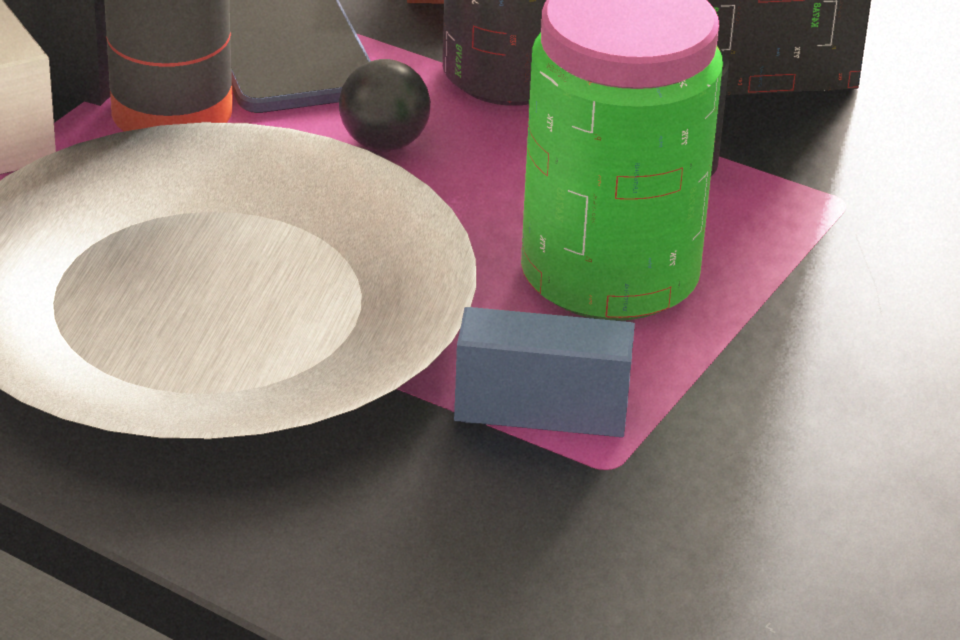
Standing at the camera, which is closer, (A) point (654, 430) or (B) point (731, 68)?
(A) point (654, 430)

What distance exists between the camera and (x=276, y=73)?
48.70 inches

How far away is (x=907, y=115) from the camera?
4.077 ft

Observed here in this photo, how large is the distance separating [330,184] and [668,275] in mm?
167

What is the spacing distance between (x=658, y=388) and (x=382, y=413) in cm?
11.6

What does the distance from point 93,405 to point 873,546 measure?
1.021 feet

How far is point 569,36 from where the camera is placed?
103.1 cm

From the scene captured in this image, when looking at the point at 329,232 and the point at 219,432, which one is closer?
the point at 219,432

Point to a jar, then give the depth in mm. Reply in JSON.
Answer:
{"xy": [620, 153], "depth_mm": 1042}

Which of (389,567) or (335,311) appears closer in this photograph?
(389,567)

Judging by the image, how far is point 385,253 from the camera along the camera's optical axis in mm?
1117

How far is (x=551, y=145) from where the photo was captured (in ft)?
3.466

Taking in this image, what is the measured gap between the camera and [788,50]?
1.240 metres

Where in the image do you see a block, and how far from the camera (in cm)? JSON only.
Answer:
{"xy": [543, 371], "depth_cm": 101.9}

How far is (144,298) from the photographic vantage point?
3.589ft

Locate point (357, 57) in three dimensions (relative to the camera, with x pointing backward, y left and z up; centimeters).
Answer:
(-125.2, 6.0, 12.8)

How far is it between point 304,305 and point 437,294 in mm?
58

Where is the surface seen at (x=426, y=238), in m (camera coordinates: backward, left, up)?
(-1.117, 0.023, 0.036)

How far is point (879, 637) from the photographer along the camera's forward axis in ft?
3.110
